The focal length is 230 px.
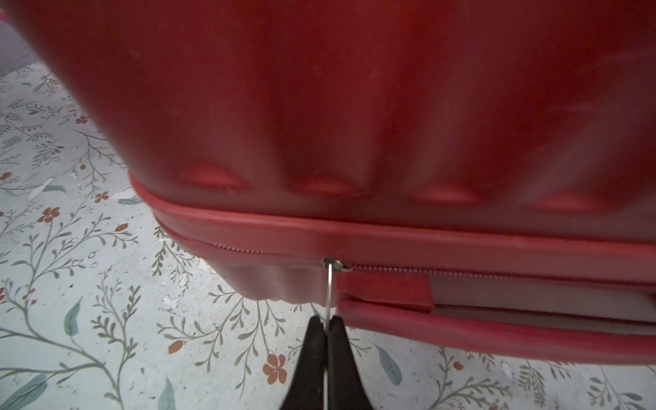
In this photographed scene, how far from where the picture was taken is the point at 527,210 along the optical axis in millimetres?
60

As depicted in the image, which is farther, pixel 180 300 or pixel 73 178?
pixel 73 178

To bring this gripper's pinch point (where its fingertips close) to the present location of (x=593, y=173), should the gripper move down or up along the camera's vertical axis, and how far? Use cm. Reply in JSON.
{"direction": "up", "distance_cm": 5.7}

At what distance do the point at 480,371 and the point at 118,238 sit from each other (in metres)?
0.337

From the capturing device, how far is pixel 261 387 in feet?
0.534

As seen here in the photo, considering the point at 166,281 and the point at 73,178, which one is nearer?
the point at 166,281

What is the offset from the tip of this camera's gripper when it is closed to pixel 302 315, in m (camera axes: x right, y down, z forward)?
(-0.019, 0.037, 0.095)

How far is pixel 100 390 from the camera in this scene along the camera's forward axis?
16.1 cm

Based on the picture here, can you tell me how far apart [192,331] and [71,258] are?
5.79 inches

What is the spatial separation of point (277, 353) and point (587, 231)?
18.4 centimetres

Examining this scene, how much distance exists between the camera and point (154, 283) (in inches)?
8.02

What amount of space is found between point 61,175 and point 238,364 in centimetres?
31.0

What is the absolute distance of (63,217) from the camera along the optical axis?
243 mm

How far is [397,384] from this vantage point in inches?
6.47

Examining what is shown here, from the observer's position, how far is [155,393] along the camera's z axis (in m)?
0.160

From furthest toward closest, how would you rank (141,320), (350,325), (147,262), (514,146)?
(147,262), (141,320), (350,325), (514,146)

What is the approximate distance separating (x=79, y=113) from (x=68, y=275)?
0.276 meters

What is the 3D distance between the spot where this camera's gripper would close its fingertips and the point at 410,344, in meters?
0.119

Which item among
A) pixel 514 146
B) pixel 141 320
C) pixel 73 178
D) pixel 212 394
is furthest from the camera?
pixel 73 178

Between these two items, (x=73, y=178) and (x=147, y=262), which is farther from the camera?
(x=73, y=178)

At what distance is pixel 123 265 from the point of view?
212 millimetres

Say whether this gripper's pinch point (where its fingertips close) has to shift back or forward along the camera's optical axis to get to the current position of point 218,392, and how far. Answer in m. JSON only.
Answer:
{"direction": "forward", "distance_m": 0.066}

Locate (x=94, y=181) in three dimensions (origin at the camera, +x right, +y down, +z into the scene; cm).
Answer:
(-27.3, -2.3, 27.1)

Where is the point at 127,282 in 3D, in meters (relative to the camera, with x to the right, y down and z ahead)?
(-0.176, 0.066, 0.204)

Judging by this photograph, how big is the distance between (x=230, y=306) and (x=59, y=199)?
241mm

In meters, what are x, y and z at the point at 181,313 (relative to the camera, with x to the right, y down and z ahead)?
(-0.118, 0.086, 0.190)

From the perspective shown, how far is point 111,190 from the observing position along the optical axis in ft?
0.866
